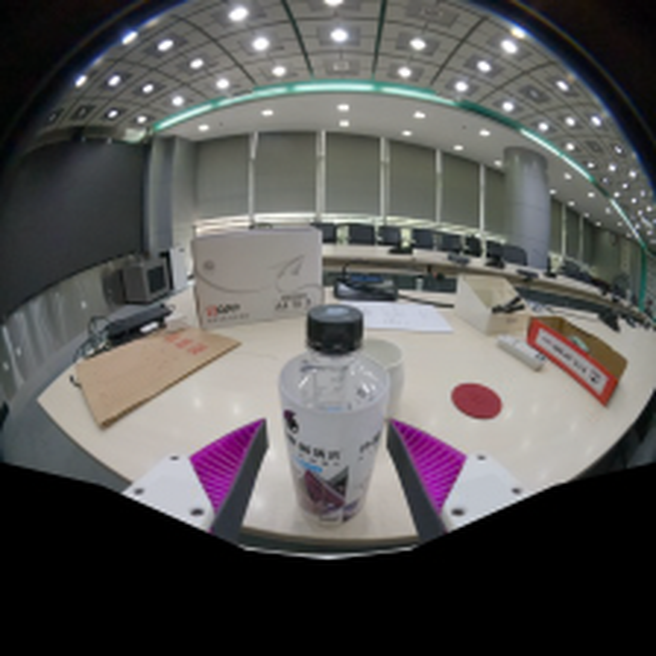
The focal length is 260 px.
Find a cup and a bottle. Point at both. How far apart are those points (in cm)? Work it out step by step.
Cup: at (382, 352), depth: about 34.5 cm
Bottle: at (332, 396), depth: about 12.7 cm
Offset across the image: about 7.1 cm
Depth offset = 34.5 - 12.7 = 21.8 cm
Straight-line distance = sqrt(offset across the image^2 + depth offset^2) = sqrt(7.1^2 + 21.8^2) = 22.9 cm
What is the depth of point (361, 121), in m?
3.493
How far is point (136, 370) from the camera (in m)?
0.377
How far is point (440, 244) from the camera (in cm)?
505.3
